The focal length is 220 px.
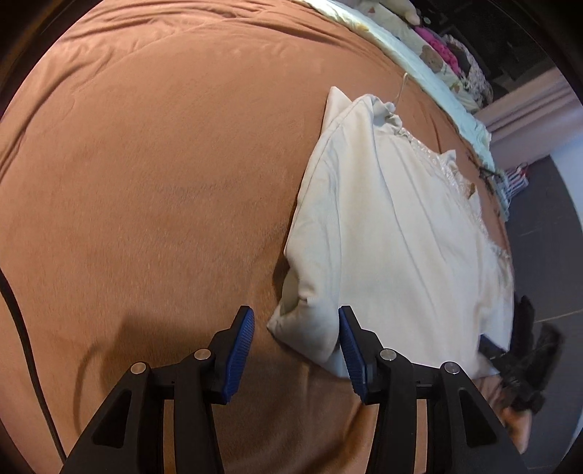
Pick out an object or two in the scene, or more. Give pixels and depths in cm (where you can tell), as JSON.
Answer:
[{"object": "brown bedspread", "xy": [145, 182], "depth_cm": 10.1}, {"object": "large cream garment", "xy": [394, 226]}]

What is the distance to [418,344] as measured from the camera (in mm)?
163

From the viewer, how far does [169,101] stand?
118 millimetres

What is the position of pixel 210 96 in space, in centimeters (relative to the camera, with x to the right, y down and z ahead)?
(-6.5, -12.3, 13.6)

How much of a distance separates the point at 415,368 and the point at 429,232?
19.7 centimetres

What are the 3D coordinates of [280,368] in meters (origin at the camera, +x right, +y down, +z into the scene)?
(-0.007, 0.064, 0.113)

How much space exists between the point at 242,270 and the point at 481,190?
81.5cm

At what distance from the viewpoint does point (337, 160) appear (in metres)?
0.156

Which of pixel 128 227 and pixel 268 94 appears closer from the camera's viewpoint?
pixel 128 227

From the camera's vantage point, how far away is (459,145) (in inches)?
21.33

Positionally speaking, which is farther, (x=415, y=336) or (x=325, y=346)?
(x=415, y=336)

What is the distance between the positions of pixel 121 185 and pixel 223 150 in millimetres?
68

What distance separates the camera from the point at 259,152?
142 mm

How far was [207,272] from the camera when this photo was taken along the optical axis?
4.23 inches

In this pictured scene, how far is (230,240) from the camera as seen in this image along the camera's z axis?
118 mm

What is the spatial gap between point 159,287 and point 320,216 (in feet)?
0.309

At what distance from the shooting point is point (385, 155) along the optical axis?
0.725ft

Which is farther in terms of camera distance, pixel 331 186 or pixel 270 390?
pixel 331 186
